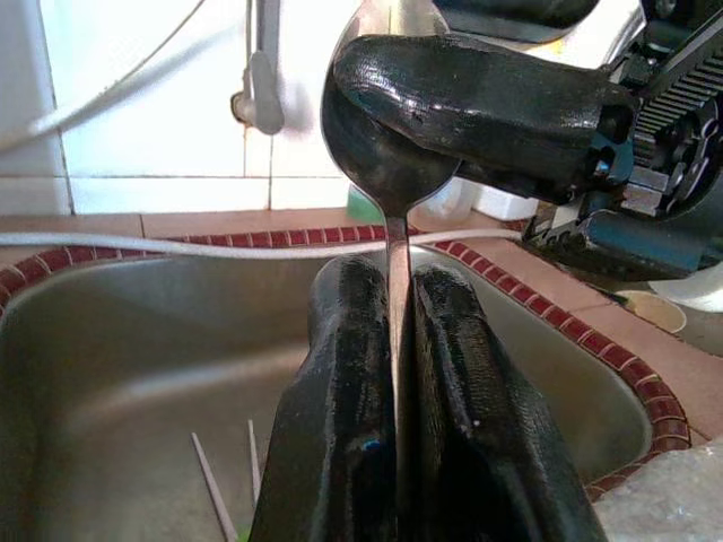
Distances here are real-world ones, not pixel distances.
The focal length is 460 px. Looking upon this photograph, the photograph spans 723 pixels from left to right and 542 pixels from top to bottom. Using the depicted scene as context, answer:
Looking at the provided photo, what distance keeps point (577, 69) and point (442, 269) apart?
0.187 feet

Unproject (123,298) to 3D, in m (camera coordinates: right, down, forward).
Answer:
(-0.211, 0.026, 0.397)

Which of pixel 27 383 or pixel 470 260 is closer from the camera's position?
pixel 27 383

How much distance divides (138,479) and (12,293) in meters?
0.176

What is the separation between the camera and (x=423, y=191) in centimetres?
12.1

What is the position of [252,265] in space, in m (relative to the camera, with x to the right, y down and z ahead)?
(-0.109, -0.003, 0.440)

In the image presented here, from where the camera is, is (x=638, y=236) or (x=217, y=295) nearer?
(x=638, y=236)

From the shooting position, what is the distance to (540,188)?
120 mm

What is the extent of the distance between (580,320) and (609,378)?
2.31 inches

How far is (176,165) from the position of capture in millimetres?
462

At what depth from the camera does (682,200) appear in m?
0.106

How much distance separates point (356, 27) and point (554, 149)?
6.1 centimetres

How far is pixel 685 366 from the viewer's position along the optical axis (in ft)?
1.152

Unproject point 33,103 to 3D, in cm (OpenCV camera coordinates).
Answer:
(-28.3, -14.2, 38.7)

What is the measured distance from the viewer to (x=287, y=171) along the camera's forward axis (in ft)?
1.716

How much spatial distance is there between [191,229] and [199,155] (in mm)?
80

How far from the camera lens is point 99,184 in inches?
17.18

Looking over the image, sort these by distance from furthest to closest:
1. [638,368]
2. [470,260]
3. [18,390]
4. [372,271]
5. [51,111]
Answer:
1. [470,260]
2. [51,111]
3. [638,368]
4. [18,390]
5. [372,271]

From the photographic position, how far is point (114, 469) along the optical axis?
0.374 m

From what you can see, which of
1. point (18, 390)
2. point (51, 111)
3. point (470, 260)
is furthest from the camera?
point (470, 260)

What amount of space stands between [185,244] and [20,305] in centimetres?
13.1

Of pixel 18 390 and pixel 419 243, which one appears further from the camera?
pixel 419 243

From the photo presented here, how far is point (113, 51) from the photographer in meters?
0.395
